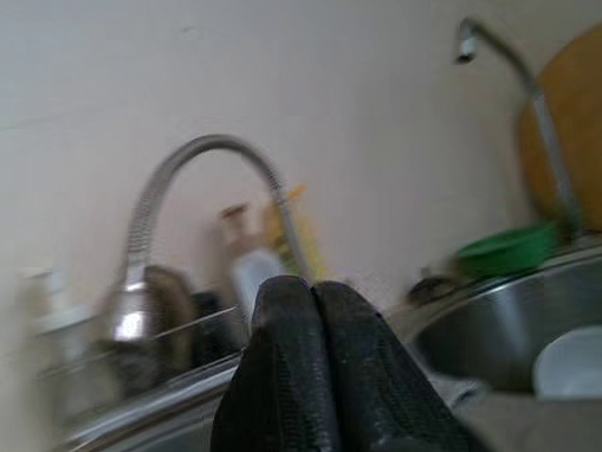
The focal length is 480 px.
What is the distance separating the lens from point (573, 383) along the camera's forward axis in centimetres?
52.2

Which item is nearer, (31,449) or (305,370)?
(305,370)

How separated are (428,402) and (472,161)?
0.797m

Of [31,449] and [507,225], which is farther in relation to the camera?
[507,225]

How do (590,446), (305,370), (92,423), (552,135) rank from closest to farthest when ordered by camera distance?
(305,370) < (590,446) < (92,423) < (552,135)

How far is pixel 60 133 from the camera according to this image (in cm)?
51.5

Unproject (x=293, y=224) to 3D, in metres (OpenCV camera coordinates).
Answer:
(-0.007, -0.001, 0.488)

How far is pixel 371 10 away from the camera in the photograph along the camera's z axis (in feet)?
2.611

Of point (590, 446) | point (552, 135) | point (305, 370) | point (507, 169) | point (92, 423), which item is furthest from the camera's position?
point (507, 169)

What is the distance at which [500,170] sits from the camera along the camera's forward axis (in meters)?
0.823

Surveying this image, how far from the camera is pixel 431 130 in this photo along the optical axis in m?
0.786

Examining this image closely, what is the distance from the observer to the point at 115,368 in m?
0.445

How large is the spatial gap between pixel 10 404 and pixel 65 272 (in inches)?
5.32

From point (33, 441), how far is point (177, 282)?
0.210m

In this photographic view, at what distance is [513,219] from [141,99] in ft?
1.999

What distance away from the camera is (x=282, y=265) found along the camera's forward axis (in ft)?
1.706

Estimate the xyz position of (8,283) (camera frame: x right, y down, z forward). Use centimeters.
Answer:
(-28.8, 5.7, 46.1)

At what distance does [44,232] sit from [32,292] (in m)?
0.066

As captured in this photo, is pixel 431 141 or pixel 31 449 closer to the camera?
pixel 31 449

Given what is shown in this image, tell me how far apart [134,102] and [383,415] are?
560mm

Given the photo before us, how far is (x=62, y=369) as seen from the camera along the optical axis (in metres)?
0.435

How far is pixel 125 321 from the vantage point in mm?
283

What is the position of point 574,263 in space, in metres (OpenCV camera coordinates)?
(0.334, 0.046, 0.599)
